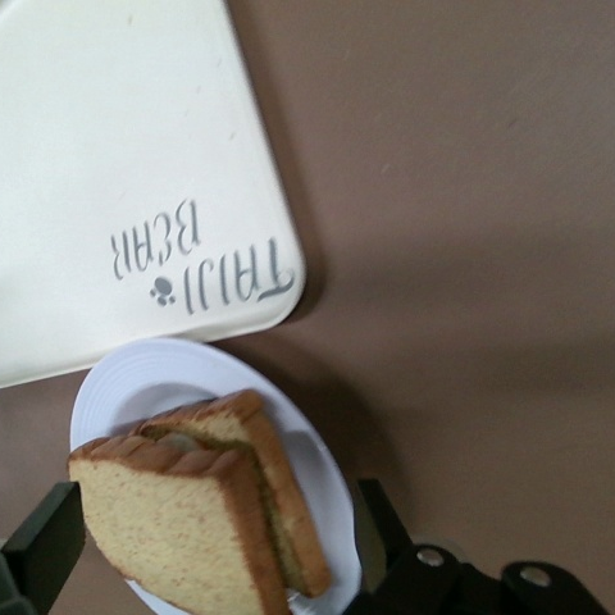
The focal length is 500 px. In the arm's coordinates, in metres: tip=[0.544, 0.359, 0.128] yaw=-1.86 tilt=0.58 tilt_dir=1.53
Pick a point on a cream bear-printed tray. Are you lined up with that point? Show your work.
Cream bear-printed tray: at (76, 156)
Where the gripper would land: (356, 368)
Gap right in the image ≈ -0.202 m
Gap up in the image ≈ 0.116 m
Image right, in the arm's axes = (cos(yaw), sin(yaw)) = (cos(-1.86), sin(-1.86)) = (-0.285, -0.958)
Image up, in the arm's axes = (-sin(yaw), cos(yaw)) = (0.958, -0.285)
Move = gap right × image right + gap up × image up = -0.202 × (-0.285, -0.958) + 0.116 × (0.958, -0.285) = (0.169, 0.160) m
New position = tip + move = (0.544, 0.359) + (0.169, 0.160) = (0.713, 0.519) m
Distance to move = √(0.169² + 0.160²) = 0.233 m
Lined up (within 0.02 m)? 0.233 ≥ 0.02, so no
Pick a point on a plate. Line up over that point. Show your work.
Plate: at (150, 377)
Where the gripper would land: (356, 368)
Gap right in the image ≈ -0.122 m
Gap up in the image ≈ -0.018 m
Image right, in the arm's axes = (cos(yaw), sin(yaw)) = (cos(-1.86), sin(-1.86)) = (-0.285, -0.958)
Image up, in the arm's axes = (-sin(yaw), cos(yaw)) = (0.958, -0.285)
Move = gap right × image right + gap up × image up = -0.122 × (-0.285, -0.958) + (-0.018) × (0.958, -0.285) = (0.018, 0.122) m
New position = tip + move = (0.544, 0.359) + (0.018, 0.122) = (0.562, 0.481) m
Distance to move = √(0.018² + 0.122²) = 0.123 m
Already lined up (within 0.02 m)? 0.123 ≥ 0.02, so no
